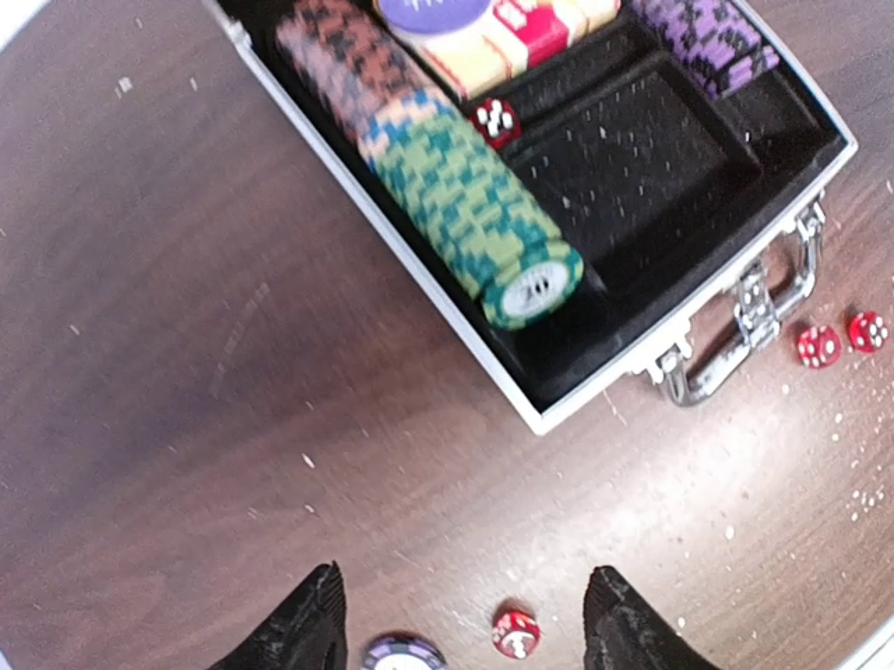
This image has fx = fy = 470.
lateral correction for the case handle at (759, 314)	right
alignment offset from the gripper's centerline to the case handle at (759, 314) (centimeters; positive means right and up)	12, 3
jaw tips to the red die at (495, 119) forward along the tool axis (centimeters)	13
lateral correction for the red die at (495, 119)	right
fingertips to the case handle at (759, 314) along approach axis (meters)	0.10
